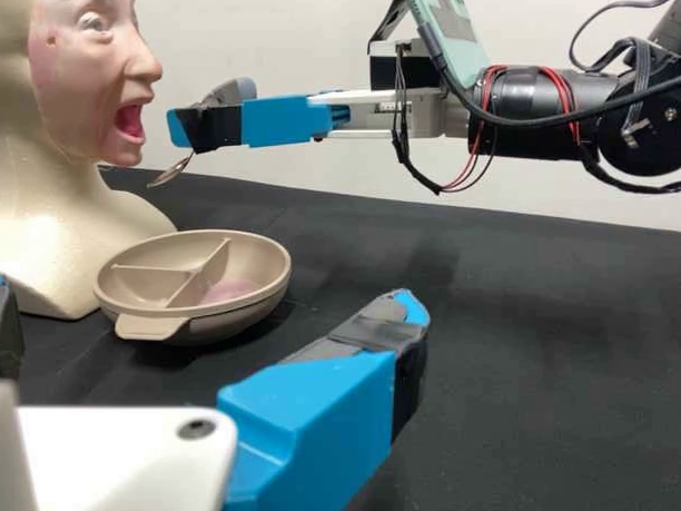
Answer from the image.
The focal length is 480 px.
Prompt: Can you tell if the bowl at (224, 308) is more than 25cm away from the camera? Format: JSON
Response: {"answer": true}

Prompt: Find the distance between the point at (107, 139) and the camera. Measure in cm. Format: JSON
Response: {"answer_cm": 46.1}

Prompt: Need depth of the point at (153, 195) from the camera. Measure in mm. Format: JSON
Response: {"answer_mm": 770}

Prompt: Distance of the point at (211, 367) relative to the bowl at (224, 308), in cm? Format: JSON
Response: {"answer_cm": 5.5}

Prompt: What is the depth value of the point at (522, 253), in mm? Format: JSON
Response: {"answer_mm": 598}

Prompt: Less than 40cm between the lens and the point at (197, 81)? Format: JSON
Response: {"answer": false}

